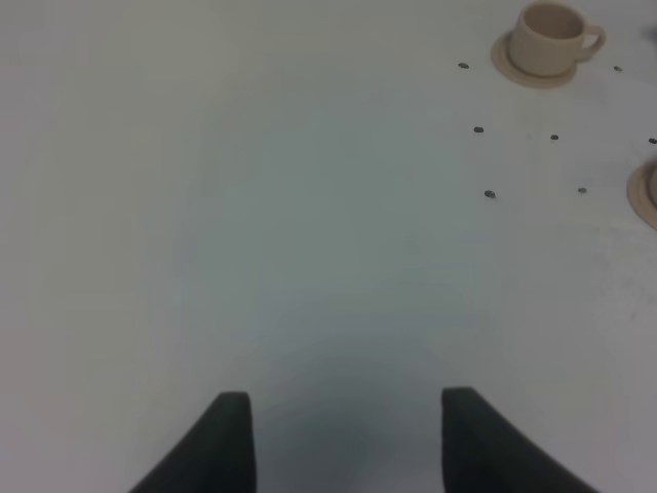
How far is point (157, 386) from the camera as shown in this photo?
0.337 metres

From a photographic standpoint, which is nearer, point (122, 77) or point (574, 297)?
point (574, 297)

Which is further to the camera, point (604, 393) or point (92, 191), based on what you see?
point (92, 191)

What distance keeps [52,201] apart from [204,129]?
4.36 inches

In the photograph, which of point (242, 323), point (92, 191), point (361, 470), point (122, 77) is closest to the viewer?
point (361, 470)

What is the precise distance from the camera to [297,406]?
0.333 metres

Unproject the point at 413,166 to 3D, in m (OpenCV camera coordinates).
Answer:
(0.059, -0.052, 0.429)

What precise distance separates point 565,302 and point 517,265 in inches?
1.36

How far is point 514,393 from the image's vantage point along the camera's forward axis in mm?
342

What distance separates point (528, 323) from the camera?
0.366 m

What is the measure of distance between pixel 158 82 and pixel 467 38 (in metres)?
0.245

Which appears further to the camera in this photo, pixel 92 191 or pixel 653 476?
pixel 92 191

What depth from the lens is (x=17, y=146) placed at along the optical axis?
1.405ft

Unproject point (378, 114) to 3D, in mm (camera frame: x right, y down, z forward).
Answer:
(37, -94, 455)

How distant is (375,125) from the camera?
17.68 inches

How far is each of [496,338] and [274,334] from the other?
0.417ft

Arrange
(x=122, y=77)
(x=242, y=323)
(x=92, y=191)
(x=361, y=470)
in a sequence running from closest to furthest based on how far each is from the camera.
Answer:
(x=361, y=470)
(x=242, y=323)
(x=92, y=191)
(x=122, y=77)

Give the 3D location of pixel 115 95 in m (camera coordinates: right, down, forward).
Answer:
(-0.154, -0.108, 0.458)

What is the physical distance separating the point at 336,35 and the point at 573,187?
0.218m

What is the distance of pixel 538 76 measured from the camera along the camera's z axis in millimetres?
480

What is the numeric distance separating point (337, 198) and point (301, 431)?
0.155 m

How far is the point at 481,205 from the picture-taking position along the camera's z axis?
0.412m

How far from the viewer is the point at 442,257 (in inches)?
15.32
